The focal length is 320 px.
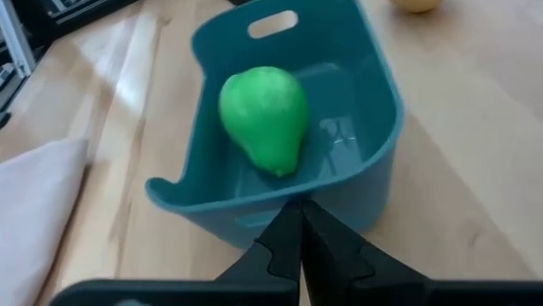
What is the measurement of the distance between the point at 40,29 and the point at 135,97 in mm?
361

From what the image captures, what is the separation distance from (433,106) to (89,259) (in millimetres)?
224

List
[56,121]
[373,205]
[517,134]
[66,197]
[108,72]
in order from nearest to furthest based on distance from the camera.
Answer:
[373,205] < [517,134] < [66,197] < [56,121] < [108,72]

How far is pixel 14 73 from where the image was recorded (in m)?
0.496

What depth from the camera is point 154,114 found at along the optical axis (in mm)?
276

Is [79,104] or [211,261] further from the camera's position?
[79,104]

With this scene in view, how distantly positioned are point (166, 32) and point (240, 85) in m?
0.266

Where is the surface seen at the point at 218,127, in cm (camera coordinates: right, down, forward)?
(-3.3, -1.6, 19.9)

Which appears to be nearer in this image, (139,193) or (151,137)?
(139,193)

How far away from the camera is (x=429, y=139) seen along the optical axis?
0.168 metres

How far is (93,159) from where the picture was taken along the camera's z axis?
10.33 inches

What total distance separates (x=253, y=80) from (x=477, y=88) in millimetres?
125

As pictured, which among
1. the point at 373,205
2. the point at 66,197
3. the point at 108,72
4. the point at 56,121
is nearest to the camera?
the point at 373,205

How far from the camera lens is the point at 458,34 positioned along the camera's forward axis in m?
0.212

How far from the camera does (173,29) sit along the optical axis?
0.389m

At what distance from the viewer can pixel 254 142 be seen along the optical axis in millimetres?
168

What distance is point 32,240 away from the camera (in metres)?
0.202

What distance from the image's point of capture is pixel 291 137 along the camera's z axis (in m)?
0.170

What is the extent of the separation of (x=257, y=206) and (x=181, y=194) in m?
0.052

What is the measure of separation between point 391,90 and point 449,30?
137 mm

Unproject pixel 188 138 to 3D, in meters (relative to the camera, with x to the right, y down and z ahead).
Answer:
(-0.062, -0.011, 0.238)

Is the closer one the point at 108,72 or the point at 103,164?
the point at 103,164

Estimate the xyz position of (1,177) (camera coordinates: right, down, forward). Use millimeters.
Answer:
(-216, 20, 249)
